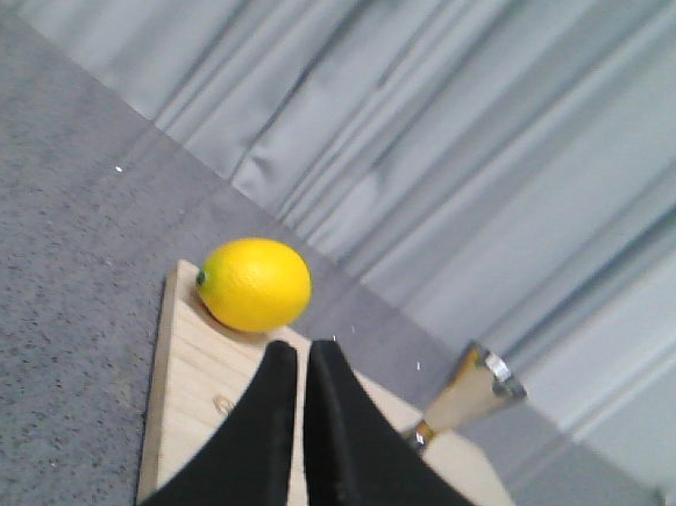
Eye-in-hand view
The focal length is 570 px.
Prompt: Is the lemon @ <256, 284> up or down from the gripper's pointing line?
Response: down

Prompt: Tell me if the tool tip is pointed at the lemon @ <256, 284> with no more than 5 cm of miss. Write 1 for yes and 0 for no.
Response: 0

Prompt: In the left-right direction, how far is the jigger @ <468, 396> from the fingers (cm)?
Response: 10.2 cm to the right

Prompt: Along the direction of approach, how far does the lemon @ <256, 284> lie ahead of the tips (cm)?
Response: about 23.9 cm

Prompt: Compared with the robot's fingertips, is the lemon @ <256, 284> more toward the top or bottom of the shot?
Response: top

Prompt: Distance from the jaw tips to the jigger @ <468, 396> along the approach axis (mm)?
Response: about 190 mm

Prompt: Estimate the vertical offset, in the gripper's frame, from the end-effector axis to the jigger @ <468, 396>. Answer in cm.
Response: 15.1 cm down

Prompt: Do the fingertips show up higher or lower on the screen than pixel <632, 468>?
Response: higher

